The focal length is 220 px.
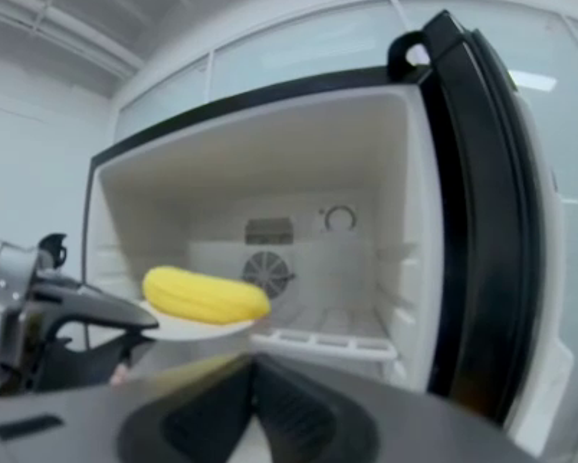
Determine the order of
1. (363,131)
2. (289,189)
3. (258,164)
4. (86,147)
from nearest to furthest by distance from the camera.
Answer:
(363,131) → (258,164) → (289,189) → (86,147)

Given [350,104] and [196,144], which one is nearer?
[350,104]

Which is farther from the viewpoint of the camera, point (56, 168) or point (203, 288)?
point (56, 168)

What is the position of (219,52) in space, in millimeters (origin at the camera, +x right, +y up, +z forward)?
(-378, 1104, 1086)

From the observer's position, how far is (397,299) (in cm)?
16.7

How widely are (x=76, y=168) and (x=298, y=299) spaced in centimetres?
207.8

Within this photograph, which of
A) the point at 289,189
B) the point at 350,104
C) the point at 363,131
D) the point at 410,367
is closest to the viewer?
the point at 410,367

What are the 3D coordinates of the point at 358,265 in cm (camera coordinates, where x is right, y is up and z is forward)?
(10.4, -4.9, 31.9)

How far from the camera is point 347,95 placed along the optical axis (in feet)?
0.47

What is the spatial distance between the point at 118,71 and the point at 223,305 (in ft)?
7.86

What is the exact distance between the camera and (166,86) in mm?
1239

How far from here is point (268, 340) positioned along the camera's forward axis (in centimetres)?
17.3

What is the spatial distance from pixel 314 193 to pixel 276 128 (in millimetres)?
181

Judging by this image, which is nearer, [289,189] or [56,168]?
[289,189]

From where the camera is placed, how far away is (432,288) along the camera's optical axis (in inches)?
4.51

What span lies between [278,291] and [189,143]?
0.834 ft

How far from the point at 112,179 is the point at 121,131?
178.9 centimetres

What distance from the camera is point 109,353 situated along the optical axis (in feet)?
0.38

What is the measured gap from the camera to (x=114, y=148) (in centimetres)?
21.2

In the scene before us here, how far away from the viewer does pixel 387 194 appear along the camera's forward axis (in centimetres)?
21.7

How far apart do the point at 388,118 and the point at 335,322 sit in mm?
207

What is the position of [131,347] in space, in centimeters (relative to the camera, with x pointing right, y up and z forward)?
(-12.3, -9.2, 12.9)

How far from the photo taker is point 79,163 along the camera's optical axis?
1289 mm
